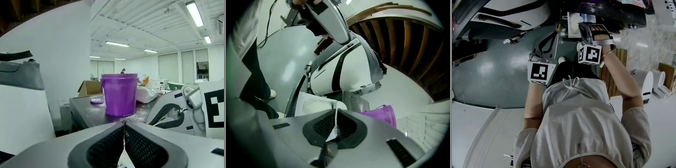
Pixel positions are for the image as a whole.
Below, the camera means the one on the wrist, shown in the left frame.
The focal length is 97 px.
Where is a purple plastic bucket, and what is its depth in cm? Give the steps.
Pixel: (119, 95)
Endpoints: (105, 96), (136, 94)
Span in pixels = sqrt((136 - 105)^2 + (96 - 94)^2) = 31 px
Actual span ≈ 12.3 cm
Depth = focal length * actual span / span in pixels = 97 * 12.3 / 31 = 38.5 cm
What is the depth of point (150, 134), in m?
0.08
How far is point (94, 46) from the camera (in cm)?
445.2
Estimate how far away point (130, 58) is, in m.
5.63
